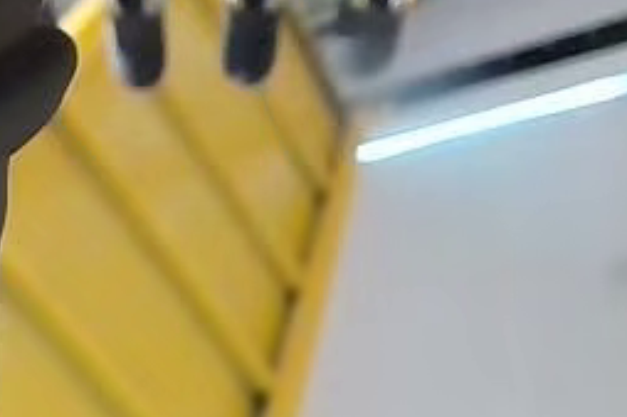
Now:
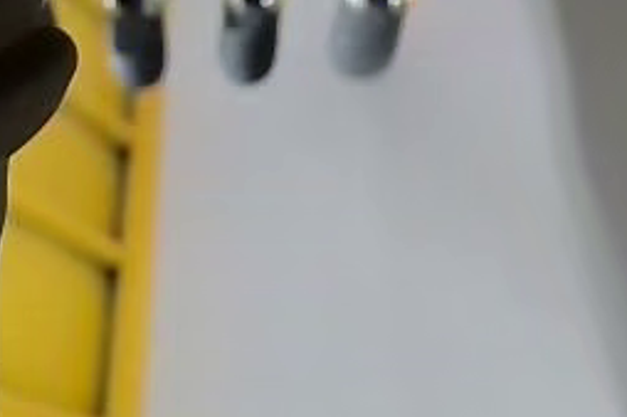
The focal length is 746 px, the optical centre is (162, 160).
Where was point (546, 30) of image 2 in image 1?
out of view
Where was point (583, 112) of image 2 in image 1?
out of view
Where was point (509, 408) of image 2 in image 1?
out of view
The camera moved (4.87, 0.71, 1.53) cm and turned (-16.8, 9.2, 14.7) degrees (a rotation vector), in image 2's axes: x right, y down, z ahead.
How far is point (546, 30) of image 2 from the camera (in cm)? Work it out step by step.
Same point in image 1: out of view, so can't triangulate
Estimated depth ≈ 88.5 cm
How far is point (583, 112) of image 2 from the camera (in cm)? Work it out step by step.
Same point in image 1: out of view, so can't triangulate
Estimated depth ≈ 81.8 cm
